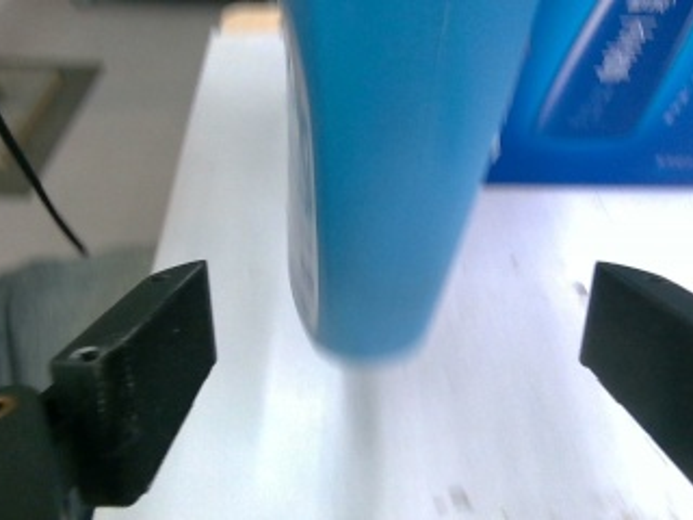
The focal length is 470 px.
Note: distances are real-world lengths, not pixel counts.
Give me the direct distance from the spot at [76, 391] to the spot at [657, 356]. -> Around 89mm, point to point.
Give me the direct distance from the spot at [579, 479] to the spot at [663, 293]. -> Around 176mm, point to point.
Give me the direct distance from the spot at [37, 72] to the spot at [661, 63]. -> Around 1702mm, point to point.
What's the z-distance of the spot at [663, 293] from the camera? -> It's 80mm away.
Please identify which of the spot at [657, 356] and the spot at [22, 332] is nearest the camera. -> The spot at [657, 356] is nearer.
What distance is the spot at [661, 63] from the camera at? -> 253mm from the camera.
